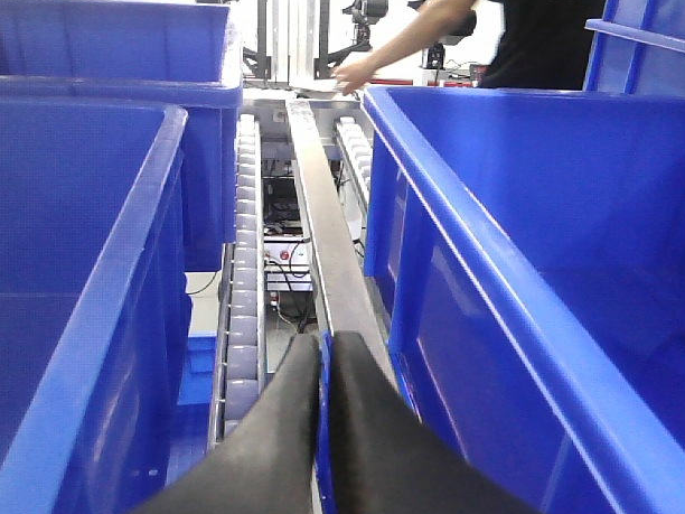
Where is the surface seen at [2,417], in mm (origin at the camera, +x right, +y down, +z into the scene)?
(-206, 97, 335)

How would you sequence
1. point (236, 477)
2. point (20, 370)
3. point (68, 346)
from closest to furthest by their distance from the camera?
point (236, 477) → point (68, 346) → point (20, 370)

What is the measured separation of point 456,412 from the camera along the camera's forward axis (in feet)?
0.990

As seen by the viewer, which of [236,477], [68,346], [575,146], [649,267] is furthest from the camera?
[649,267]

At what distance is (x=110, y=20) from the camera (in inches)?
30.02

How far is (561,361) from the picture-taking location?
166 millimetres

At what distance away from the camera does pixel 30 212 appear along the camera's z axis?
398 millimetres

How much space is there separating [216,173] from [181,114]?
0.086 m

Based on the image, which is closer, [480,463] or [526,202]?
[480,463]

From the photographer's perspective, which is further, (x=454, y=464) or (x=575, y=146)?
(x=575, y=146)

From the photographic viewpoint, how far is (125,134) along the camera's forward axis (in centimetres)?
38.0

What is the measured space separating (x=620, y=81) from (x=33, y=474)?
3.145 feet

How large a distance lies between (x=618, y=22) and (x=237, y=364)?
0.822m

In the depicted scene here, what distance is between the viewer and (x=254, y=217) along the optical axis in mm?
619

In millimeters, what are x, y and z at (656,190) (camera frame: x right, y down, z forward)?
(285, -60, 510)

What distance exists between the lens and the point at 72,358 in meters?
0.161

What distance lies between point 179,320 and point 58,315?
10.4cm

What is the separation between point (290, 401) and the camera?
92mm

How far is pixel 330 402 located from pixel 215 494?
0.136ft

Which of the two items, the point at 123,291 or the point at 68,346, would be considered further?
the point at 123,291

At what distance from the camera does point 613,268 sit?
0.545 m

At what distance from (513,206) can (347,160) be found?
41.3 centimetres

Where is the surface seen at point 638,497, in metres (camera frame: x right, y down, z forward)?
(0.068, 0.055, 0.132)
